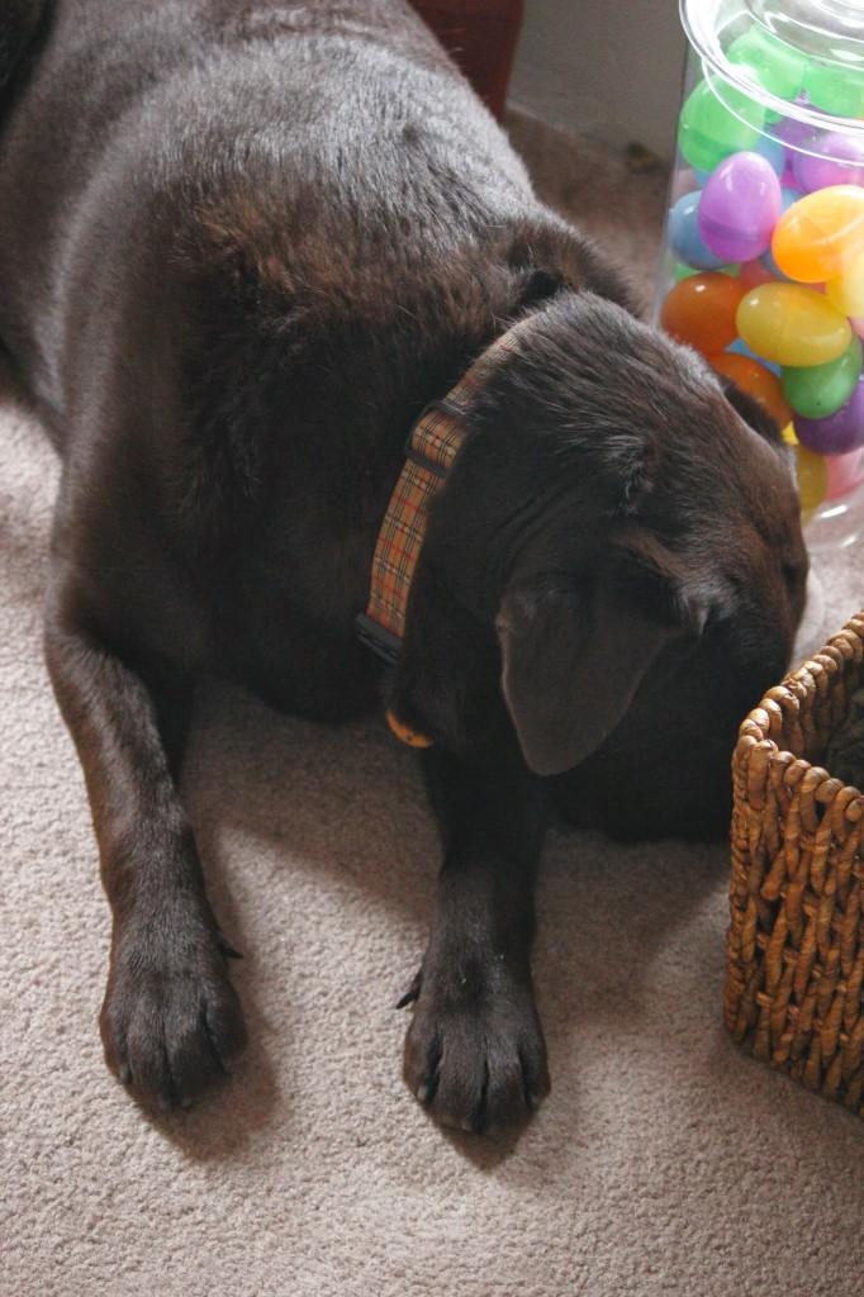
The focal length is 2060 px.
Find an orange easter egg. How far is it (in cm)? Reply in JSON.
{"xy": [703, 310], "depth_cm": 106.2}
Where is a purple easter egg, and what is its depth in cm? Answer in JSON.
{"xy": [740, 208], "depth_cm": 103.5}
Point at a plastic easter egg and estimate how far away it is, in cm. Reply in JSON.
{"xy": [792, 324], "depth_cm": 102.9}
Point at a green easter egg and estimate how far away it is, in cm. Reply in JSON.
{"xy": [717, 126], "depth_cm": 105.0}
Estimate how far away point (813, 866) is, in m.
0.810
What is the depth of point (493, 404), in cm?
84.9
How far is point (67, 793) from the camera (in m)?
0.980
